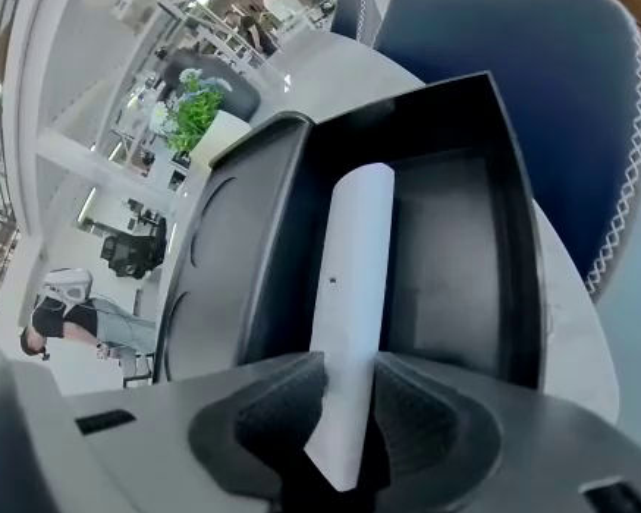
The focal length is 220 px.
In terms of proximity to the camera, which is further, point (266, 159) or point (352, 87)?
point (352, 87)

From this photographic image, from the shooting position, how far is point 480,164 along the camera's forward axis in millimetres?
125

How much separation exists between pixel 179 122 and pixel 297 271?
0.40 meters

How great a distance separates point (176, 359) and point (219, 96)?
0.43m

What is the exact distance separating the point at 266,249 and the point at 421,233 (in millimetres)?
104

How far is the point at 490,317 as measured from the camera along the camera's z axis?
0.10m

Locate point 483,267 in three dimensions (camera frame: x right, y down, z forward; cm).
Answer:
(9.9, 0.8, 11.4)

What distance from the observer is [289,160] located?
0.14 meters

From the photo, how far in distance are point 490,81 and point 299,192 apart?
0.435 feet

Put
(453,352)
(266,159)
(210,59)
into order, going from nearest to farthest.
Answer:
(453,352)
(266,159)
(210,59)

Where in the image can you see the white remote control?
[354,266]

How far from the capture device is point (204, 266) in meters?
0.17

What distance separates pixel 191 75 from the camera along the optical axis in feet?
1.04

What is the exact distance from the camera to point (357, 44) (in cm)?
29.5

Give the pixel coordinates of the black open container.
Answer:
(508,236)

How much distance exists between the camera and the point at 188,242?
0.701 ft

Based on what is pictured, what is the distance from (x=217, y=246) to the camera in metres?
0.17

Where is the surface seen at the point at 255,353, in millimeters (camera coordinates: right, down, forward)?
(-37, 55, 119)

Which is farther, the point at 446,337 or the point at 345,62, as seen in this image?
the point at 345,62
